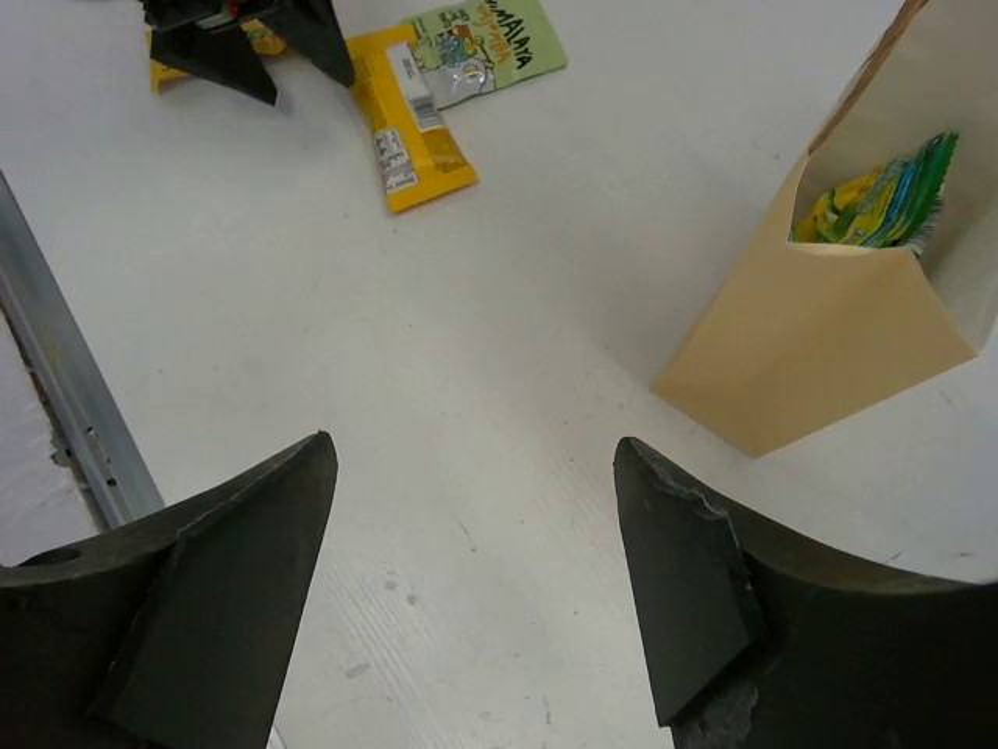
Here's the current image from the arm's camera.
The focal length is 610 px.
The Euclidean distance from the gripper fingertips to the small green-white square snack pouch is 0.410 metres.
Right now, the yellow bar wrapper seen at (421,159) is 0.332 metres from the gripper tips.
